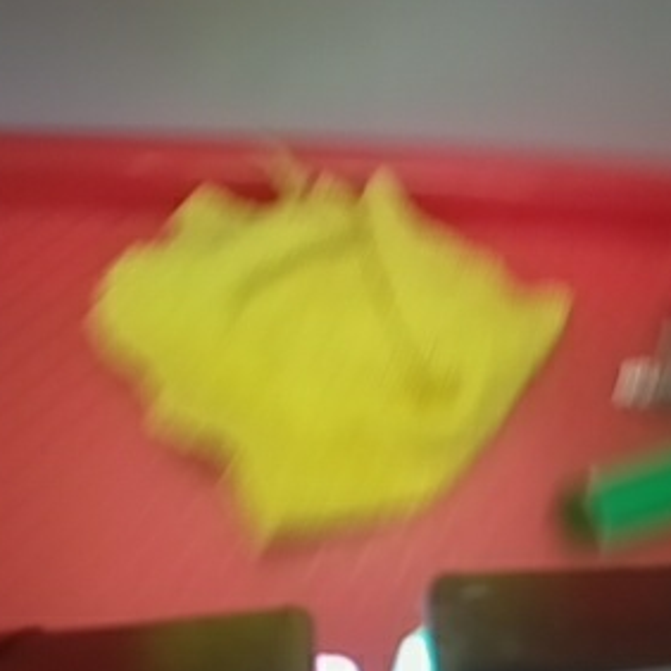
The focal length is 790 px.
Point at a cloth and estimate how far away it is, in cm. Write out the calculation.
Pixel: (329, 343)
Opposite edges: (193, 195), (465, 467)
Size in pixels = √((465 - 193)² + (467 - 195)²) = 385 px
Physical size ≈ 12.4 cm
Distance from the camera = focal length · physical size / size in pixels = 790 · 12.4 / 385 = 25.4 cm
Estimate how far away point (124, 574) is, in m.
0.229
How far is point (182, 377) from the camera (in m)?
0.239
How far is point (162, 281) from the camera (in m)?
0.243
